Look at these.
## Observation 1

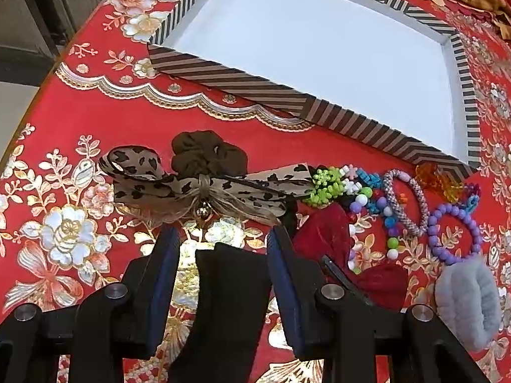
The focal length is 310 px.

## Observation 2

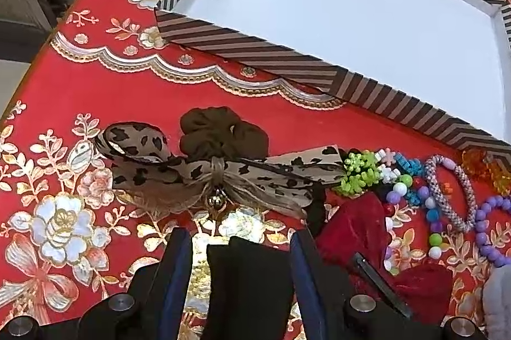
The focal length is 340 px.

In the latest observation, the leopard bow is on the left.
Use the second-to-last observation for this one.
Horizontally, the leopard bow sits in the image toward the left.
